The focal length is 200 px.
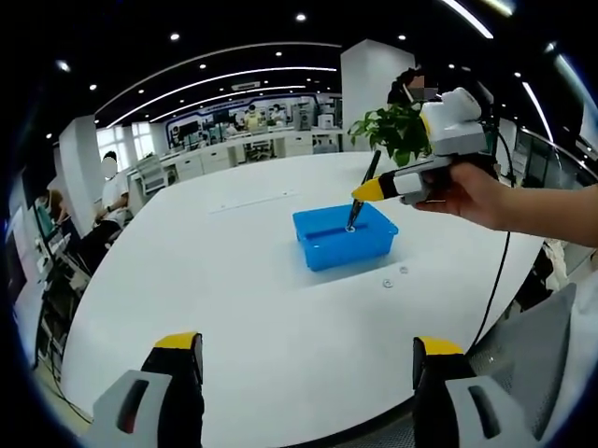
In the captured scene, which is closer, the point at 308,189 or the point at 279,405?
the point at 279,405

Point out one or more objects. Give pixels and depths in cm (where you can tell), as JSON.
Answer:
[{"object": "container", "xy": [344, 240]}, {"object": "washers", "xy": [387, 283], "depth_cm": 29.0}]

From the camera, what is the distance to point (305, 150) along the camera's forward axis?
2.42 metres

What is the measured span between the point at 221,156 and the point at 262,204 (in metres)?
2.04

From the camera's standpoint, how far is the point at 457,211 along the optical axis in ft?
0.64

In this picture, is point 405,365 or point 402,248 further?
point 402,248

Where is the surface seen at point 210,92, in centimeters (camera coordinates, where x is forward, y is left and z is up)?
(332.2, 237.9, 356.5)

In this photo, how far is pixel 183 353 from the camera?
0.07 meters

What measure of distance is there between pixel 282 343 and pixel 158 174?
2684mm

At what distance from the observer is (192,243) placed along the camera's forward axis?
1.350ft

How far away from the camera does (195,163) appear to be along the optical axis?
2026 millimetres

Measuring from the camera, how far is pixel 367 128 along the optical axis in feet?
2.06

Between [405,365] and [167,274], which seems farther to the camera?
[167,274]

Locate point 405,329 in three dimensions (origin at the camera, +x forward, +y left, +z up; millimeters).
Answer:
(221, -129, -118)

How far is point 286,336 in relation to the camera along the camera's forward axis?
23.0 cm

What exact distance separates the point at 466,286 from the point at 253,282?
37.2 cm

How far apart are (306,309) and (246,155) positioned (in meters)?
4.42

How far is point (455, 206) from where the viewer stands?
193mm
